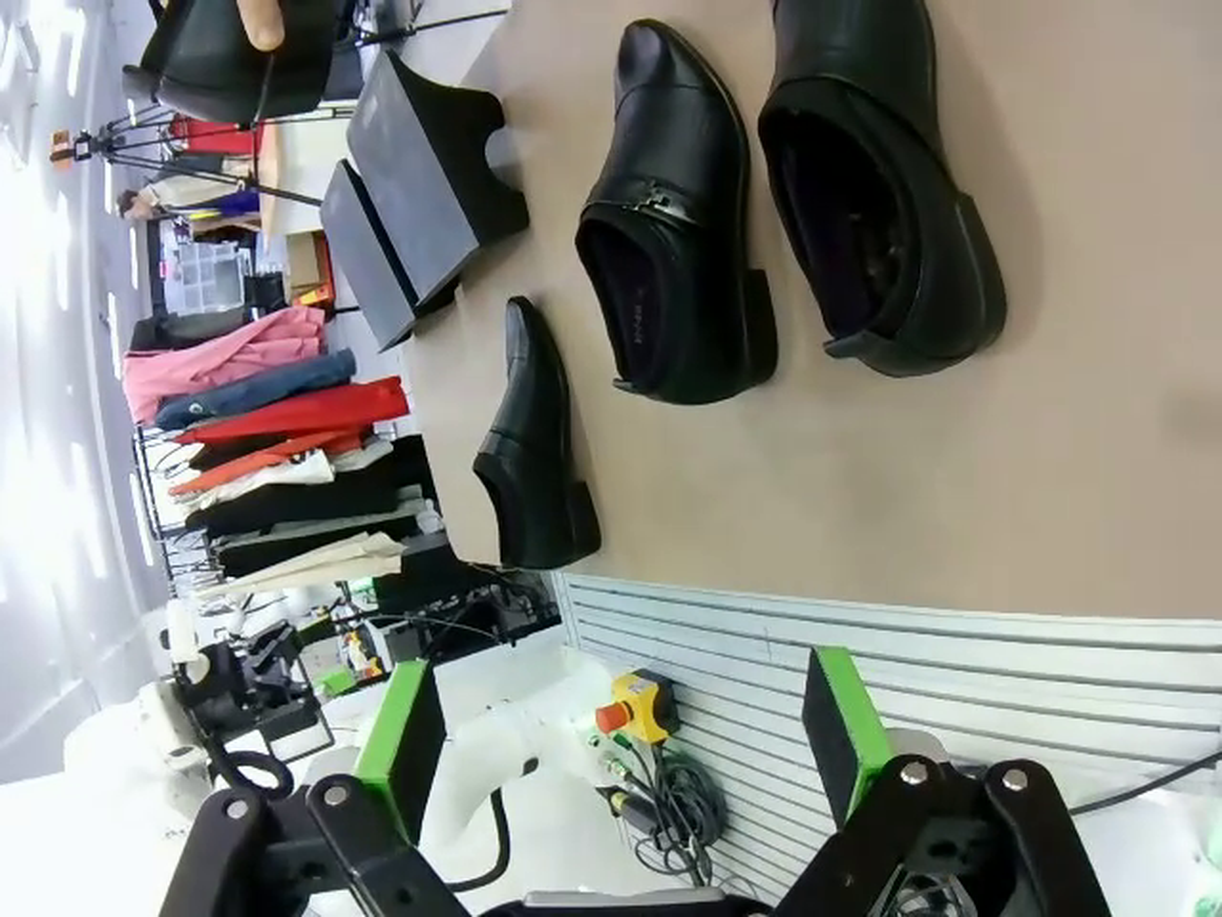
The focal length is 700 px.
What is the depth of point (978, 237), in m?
0.275
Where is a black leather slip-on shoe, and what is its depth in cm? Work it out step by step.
Location: (524, 463)
Edges: (484, 444), (570, 425)
Size in pixels = sqrt((570 - 484)**2 + (444 - 425)**2) = 88 px
Actual size ~ 8.5 cm
Distance = focal length * actual size / size in pixels = 700 * 8.5 / 88 = 67.6 cm
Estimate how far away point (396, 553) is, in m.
2.108
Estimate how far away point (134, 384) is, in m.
1.730
